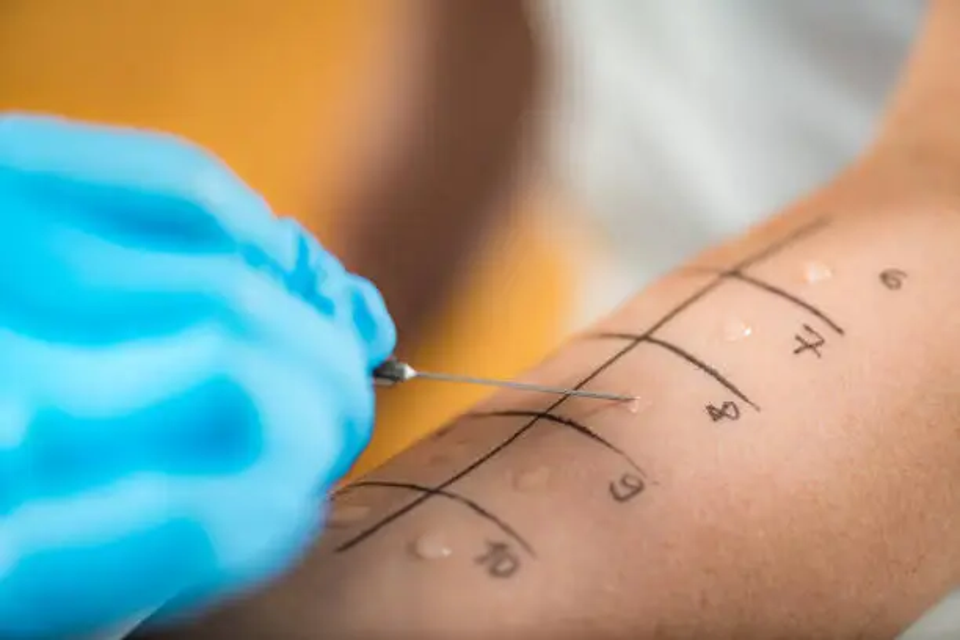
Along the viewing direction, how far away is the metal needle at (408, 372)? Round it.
23 centimeters
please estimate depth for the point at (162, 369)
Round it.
20 centimeters
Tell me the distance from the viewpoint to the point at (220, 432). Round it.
21 centimeters
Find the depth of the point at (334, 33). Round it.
33 centimeters
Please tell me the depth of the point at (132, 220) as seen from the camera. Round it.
21 centimeters
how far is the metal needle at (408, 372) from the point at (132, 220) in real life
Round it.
4 centimeters
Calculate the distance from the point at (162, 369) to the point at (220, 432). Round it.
1 centimeter
